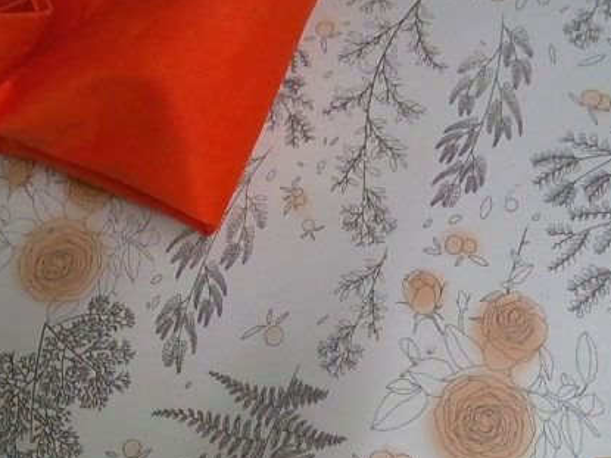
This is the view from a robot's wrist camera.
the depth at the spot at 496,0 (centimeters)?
30.2 cm or so.
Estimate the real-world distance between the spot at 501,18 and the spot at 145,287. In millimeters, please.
The distance is about 218 mm.
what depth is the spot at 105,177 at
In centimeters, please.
I'd say 25.9 cm.
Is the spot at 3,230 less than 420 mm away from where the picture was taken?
yep
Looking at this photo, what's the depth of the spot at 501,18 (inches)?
I'd estimate 11.7 in.
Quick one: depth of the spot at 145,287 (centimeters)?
Roughly 24.8 cm.
